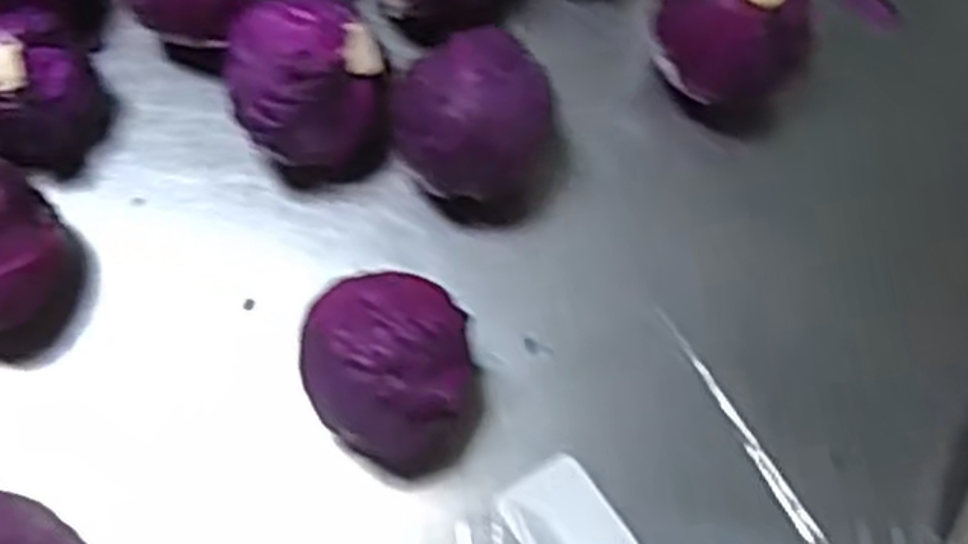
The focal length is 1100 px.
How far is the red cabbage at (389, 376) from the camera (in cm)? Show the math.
Edges: (394, 271), (395, 478)
Real size: about 12.6 cm
Apparent size = sqrt((395 - 394)^2 + (478 - 271)^2) = 207 px
Distance from the camera = focal length * real size / apparent size = 1100 * 12.6 / 207 = 67.0 cm
